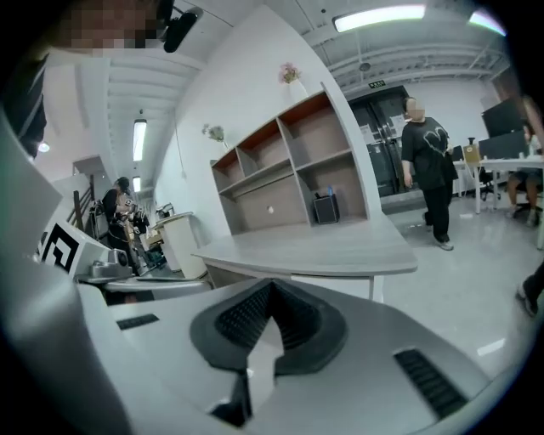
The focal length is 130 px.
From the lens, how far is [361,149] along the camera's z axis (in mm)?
326

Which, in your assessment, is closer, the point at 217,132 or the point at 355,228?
the point at 355,228

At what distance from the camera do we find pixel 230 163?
0.614m

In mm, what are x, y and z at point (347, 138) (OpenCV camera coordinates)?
(190, -198, 273)

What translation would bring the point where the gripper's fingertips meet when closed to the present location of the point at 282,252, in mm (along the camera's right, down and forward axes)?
(28, 27, 165)

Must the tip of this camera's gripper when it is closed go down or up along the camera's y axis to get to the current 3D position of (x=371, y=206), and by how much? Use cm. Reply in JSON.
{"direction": "up", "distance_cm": 8.5}

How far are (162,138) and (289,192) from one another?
2081 millimetres

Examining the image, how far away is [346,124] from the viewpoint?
324mm

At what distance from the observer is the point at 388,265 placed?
0.121 m

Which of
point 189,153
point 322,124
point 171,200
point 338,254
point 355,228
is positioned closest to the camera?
point 338,254

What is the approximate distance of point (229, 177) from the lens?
648 mm

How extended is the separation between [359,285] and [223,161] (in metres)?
0.671

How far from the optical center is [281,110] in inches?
16.67

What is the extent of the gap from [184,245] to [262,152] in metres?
0.851

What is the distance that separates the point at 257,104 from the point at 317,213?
0.546 metres

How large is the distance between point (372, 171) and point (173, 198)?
1945 millimetres

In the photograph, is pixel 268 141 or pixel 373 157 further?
pixel 373 157

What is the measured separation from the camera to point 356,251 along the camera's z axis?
0.600 feet

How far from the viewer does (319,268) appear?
0.572 ft

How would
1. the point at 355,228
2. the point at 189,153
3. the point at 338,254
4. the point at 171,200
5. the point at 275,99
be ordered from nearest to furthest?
the point at 338,254
the point at 355,228
the point at 275,99
the point at 189,153
the point at 171,200

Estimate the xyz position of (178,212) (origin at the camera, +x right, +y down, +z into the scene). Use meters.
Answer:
(-1.226, -0.043, 1.435)

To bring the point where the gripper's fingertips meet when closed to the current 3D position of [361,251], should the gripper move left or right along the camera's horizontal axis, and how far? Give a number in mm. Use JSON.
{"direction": "right", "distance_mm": 147}

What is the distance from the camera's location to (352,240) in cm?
21.9

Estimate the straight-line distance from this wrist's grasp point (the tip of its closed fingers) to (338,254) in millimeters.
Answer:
145

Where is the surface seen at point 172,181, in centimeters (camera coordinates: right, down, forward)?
(-126.9, -43.8, 134.0)

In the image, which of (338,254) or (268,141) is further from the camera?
(268,141)

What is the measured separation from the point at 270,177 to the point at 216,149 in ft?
1.535
